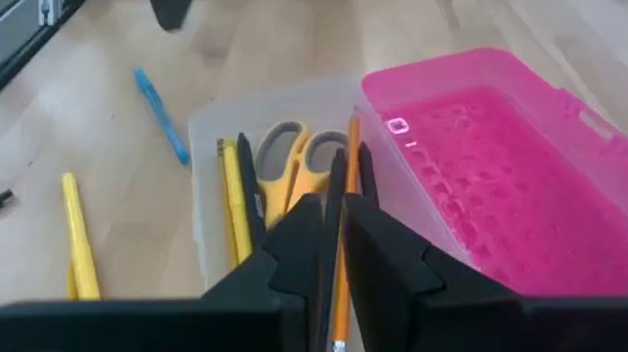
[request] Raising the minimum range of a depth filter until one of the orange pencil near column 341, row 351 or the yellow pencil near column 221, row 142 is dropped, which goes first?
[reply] the orange pencil
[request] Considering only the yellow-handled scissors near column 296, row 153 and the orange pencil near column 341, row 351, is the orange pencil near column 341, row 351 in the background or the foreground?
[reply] the foreground
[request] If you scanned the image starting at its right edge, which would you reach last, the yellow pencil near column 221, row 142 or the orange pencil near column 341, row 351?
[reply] the yellow pencil
